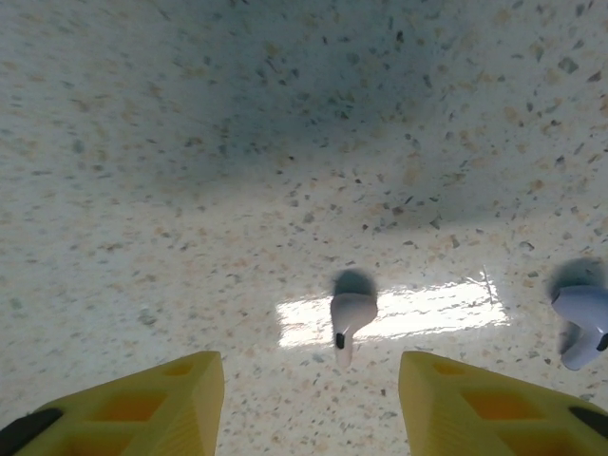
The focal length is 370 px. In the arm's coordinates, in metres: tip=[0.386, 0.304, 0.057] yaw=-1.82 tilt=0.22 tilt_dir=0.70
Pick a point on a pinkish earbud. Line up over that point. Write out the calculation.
Pinkish earbud: pixel (350, 319)
Where the gripper would land: (331, 288)
Offset right in the image ≈ 0.007 m
Offset up in the image ≈ -0.004 m
Image right, in the arm's axes = (cos(yaw), sin(yaw)) = (cos(-1.82), sin(-1.82)) = (-0.247, -0.969)
Image up, in the arm's axes = (-sin(yaw), cos(yaw)) = (0.969, -0.247)
Move = offset right × image right + offset up × image up = 0.007 × (-0.247, -0.969) + (-0.004) × (0.969, -0.247) = (-0.006, -0.006) m
Goal = tip + move = (0.386, 0.304) + (-0.006, -0.006) = (0.380, 0.298) m
Length of the move = √((-0.006)² + (-0.006)²) = 0.008 m
Lined up before moving (within 0.02 m)? 0.008 < 0.02, so yes
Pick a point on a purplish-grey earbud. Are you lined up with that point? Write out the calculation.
Purplish-grey earbud: pixel (580, 326)
Where the gripper would land: (331, 288)
Offset right in the image ≈ 0.078 m
Offset up in the image ≈ -0.003 m
Image right, in the arm's axes = (cos(yaw), sin(yaw)) = (cos(-1.82), sin(-1.82)) = (-0.247, -0.969)
Image up, in the arm's axes = (-sin(yaw), cos(yaw)) = (0.969, -0.247)
Move = offset right × image right + offset up × image up = 0.078 × (-0.247, -0.969) + (-0.003) × (0.969, -0.247) = (-0.022, -0.075) m
Goal = tip + move = (0.386, 0.304) + (-0.022, -0.075) = (0.364, 0.229) m
Length of the move = √((-0.022)² + (-0.075)²) = 0.078 m
Lined up (within 0.02 m)? 0.078 ≥ 0.02, so no
